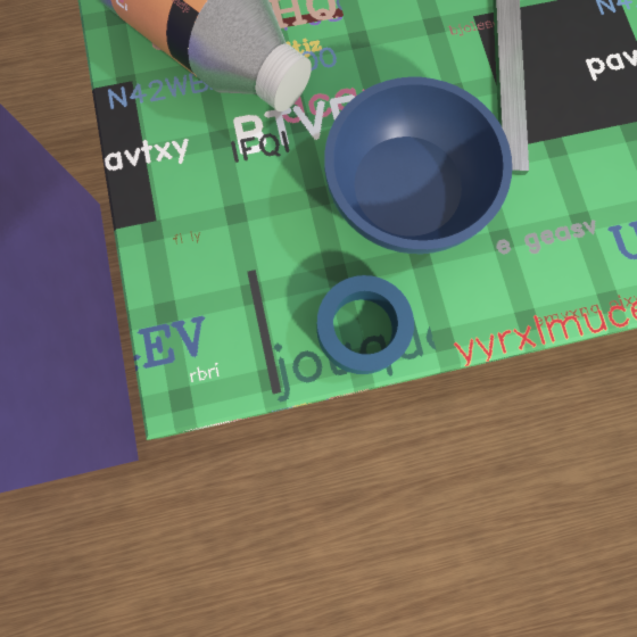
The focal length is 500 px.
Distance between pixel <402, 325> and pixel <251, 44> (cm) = 15.8
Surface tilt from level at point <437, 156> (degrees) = 0
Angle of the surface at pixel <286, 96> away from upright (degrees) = 0
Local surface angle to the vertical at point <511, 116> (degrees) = 90
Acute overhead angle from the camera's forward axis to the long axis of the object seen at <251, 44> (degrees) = 54
